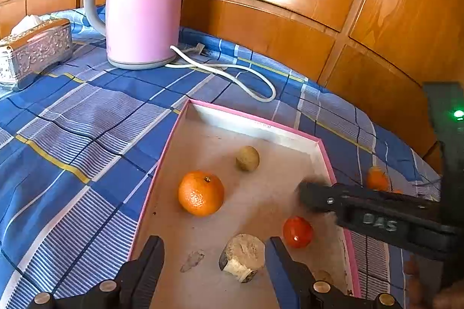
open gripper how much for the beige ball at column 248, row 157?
roughly 2.6 cm
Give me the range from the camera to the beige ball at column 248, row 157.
roughly 24.6 cm
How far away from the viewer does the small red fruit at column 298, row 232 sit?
roughly 19.4 cm
